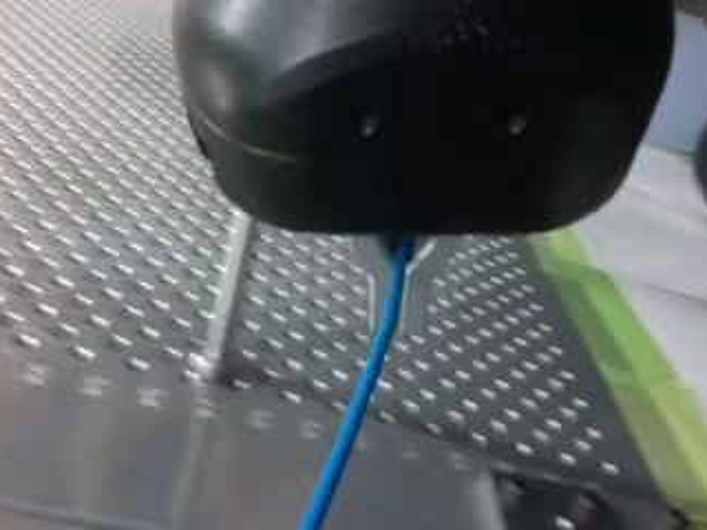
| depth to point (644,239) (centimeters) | 56 |
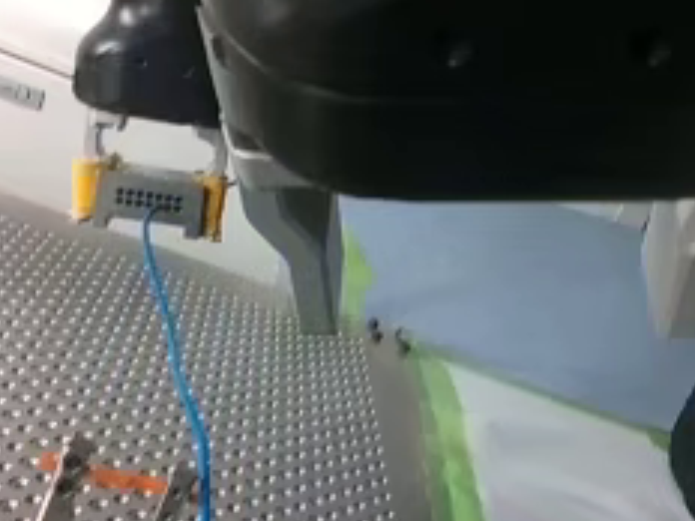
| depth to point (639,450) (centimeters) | 88 |
